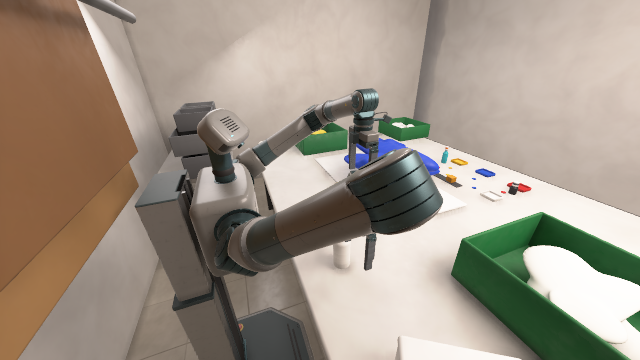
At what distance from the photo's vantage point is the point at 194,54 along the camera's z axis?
2.737 metres

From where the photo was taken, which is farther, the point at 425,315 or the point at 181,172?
the point at 425,315

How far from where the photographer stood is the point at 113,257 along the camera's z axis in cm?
152.9

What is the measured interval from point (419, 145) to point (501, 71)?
1.654m

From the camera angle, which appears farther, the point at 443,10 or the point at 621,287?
the point at 443,10

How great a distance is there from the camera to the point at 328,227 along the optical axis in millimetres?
347

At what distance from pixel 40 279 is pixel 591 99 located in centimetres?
372.1

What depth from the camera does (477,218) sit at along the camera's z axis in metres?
1.335

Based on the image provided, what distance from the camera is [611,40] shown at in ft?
6.770

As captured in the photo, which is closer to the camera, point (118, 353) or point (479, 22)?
point (118, 353)

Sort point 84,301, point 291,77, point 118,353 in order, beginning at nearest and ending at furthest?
point 84,301 → point 118,353 → point 291,77

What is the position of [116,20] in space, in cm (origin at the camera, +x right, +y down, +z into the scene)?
(-200.9, -157.4, 229.5)

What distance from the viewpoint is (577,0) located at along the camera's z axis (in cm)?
221.1

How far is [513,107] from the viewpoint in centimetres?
288.1

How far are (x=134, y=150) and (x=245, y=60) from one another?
2.809 meters

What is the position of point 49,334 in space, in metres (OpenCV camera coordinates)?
(-1.161, 0.663, 0.998)

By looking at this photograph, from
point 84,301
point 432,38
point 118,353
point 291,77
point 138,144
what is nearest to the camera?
point 84,301

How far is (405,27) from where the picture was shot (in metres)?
3.472

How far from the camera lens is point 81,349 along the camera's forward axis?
114.4 cm

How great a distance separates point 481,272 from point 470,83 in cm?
340.7

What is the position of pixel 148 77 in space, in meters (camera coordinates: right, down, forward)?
(-1.977, -1.181, 2.680)

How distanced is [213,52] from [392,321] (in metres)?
3.219

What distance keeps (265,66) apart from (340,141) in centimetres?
158.1
